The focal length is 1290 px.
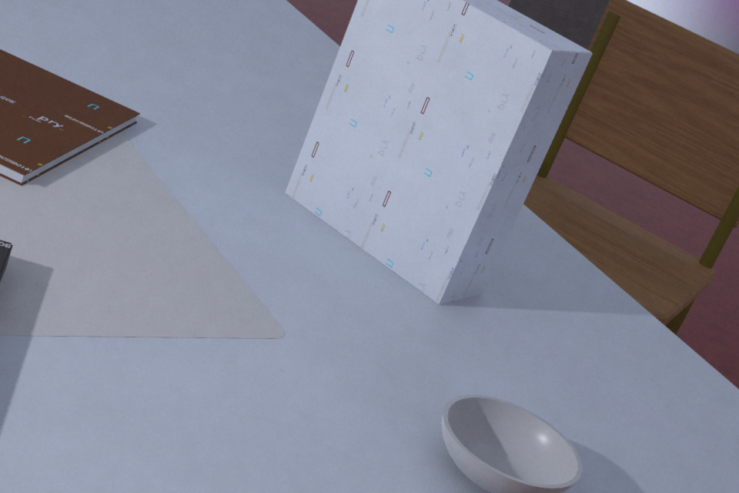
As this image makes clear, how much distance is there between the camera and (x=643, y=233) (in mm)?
2557

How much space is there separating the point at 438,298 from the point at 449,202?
73 mm

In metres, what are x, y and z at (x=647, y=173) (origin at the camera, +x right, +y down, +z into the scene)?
(0.549, -0.144, 2.544)

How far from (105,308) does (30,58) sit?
0.407m

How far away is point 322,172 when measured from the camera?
40.41 inches

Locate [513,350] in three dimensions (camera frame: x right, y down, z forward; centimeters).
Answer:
(10.6, 7.6, 94.7)

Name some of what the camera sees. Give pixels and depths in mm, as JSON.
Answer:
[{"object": "box", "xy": [435, 135], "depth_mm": 956}]

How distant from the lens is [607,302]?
3.622 feet

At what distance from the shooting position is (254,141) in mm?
1135

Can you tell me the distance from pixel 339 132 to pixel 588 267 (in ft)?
0.951

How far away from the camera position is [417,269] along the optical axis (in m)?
0.978

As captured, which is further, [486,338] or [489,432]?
[486,338]

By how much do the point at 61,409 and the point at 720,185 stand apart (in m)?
2.000

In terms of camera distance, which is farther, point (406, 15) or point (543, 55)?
point (406, 15)

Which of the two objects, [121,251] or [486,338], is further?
[486,338]

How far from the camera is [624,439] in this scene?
885 mm

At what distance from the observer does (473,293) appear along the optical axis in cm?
100.3

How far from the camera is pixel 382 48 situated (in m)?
0.979
